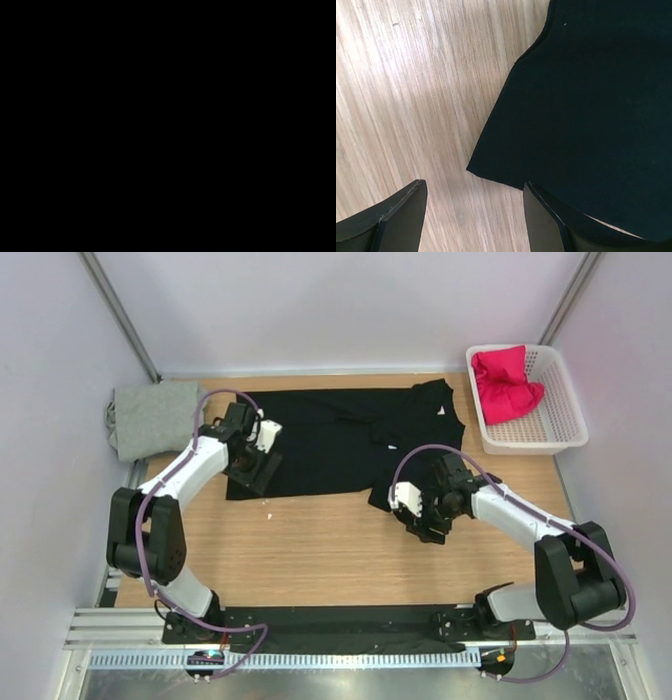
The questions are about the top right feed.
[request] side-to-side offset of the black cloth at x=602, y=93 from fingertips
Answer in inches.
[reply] 3.0in to the right.
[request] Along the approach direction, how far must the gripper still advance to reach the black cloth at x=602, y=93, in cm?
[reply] 4.8cm.
